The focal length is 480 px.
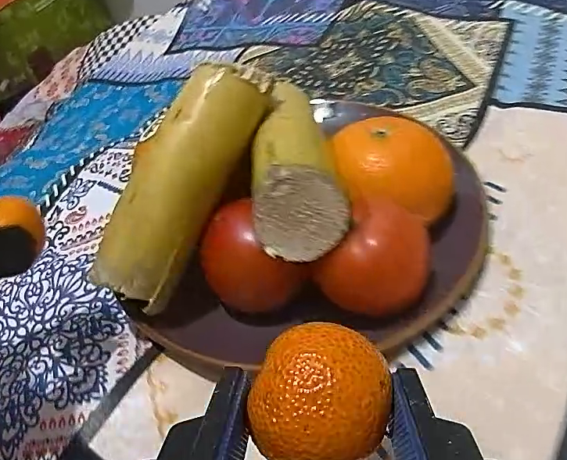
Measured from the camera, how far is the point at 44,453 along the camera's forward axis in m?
0.172

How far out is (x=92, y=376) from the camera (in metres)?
0.199

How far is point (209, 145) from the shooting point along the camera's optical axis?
190mm

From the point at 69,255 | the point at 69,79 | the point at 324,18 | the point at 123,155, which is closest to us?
the point at 69,255

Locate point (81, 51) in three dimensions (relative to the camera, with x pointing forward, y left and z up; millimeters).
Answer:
(985, 462, 411)

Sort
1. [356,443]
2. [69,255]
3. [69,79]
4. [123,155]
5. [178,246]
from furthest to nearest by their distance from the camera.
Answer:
[69,79], [123,155], [69,255], [178,246], [356,443]

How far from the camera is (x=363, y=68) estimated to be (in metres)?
0.341

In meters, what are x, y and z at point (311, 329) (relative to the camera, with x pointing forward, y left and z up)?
(0.110, -0.006, -0.023)

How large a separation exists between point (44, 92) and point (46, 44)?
0.465 m

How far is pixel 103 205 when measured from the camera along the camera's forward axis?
30.2 cm

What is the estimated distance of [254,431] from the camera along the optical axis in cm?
10.3

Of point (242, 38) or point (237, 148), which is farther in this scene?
point (242, 38)

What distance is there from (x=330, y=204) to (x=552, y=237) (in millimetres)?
112

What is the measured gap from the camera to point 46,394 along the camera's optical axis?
0.196 m

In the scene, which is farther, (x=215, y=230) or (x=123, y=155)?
(x=123, y=155)

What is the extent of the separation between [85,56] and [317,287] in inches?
37.87

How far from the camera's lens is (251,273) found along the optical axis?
7.46 inches

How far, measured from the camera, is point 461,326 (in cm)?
18.7

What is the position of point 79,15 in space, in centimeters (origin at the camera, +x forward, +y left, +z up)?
(143.6, 70.2, 74.3)

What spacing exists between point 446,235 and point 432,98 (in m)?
0.135

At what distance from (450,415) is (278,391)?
91 mm

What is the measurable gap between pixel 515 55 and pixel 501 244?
0.611ft

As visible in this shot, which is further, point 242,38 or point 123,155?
point 242,38
